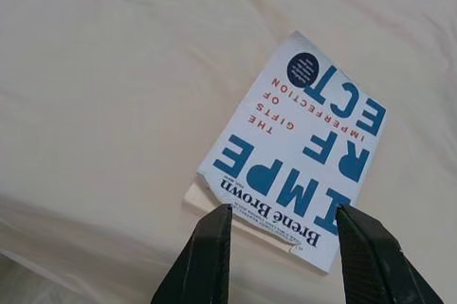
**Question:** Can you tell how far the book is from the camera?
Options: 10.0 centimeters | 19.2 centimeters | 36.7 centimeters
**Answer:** 36.7 centimeters

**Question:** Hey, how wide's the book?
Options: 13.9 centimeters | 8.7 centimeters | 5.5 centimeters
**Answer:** 13.9 centimeters

